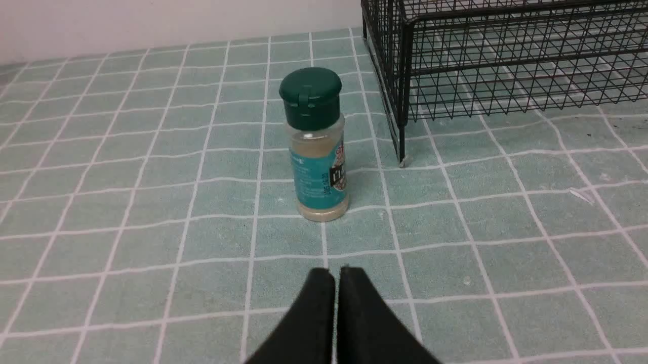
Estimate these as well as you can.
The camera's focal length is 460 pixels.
Q1. Is the distance from the camera to the surface at x=216, y=238 greater than the distance to the surface at x=298, y=347?
A1. yes

Q2. Is the distance from the camera to the surface at x=21, y=120 greater than the distance to the surface at x=189, y=55?
A2. no

Q3. Is the distance from the camera to the surface at x=131, y=36 greater than the distance to the surface at x=567, y=282?
A3. yes

Q4. Estimate the real-world distance between the surface at x=189, y=55 and the surface at x=131, y=36. Tell me briefly.
A4. That's roughly 80 mm.

Q5. How far from the camera would you say the surface at x=55, y=64 is? Tell me briefly.
A5. 530 mm.

